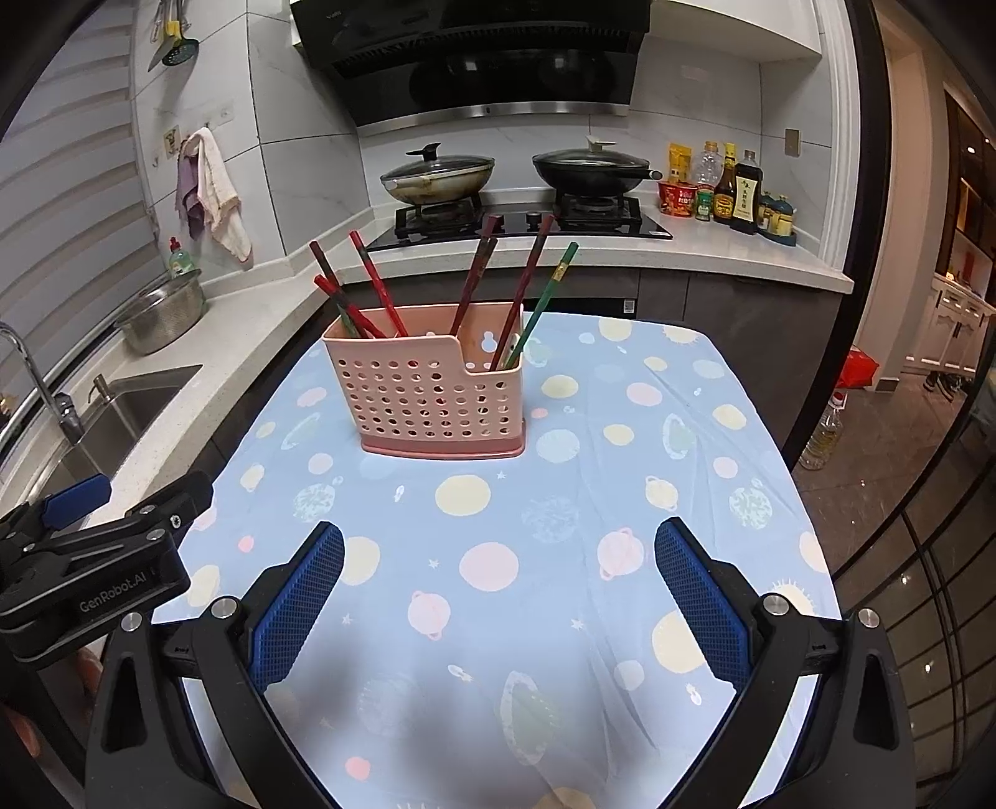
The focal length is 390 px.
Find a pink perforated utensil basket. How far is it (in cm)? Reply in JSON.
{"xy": [423, 394], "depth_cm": 35.0}
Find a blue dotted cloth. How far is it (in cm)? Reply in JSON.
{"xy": [499, 650], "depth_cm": 24.9}
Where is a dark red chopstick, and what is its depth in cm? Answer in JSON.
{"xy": [358, 243], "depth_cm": 34.0}
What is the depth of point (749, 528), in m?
0.301
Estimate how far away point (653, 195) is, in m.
1.086
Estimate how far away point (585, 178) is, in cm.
80.5
